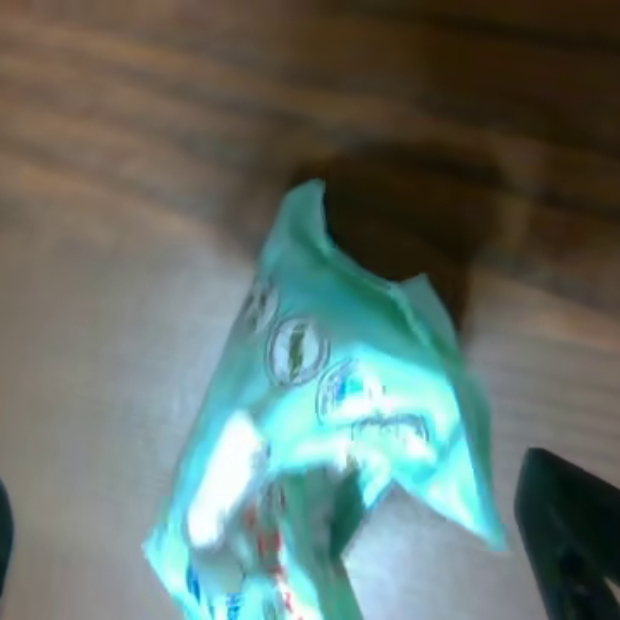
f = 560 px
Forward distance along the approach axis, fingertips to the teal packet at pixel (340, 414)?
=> About 1.0 centimetres.
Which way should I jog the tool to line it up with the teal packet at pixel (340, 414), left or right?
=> Should be right.
